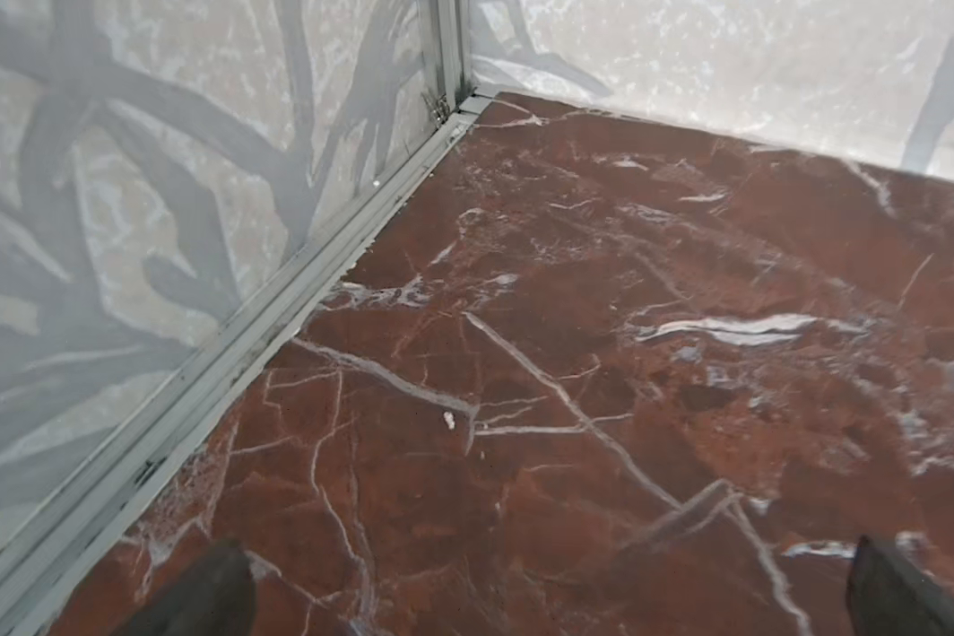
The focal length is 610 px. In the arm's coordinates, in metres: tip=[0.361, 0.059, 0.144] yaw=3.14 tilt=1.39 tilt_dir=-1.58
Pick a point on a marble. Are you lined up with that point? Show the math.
Marble: at (669, 356)
Where the gripper would land, going straight down: below the image
Error right in the image ≈ 0.068 m
Error up in the image ≈ 0.164 m
Image right, in the arm's axes = (cos(yaw), sin(yaw)) = (cos(3.14), sin(3.14)) = (-1.000, 0.002)
Image up, in the arm's axes = (-sin(yaw), cos(yaw)) = (-0.002, -1.000)
Move = error right · image right + error up · image up = 0.068 · (-1.000, 0.002) + 0.164 · (-0.002, -1.000) = (-0.068, -0.164) m
New position = tip + move = (0.361, 0.059) + (-0.068, -0.164) = (0.293, -0.105) m
Length of the move = √((-0.068)² + (-0.164)²) = 0.178 m
Lined up (within 0.02 m)? 0.178 ≥ 0.02, so no
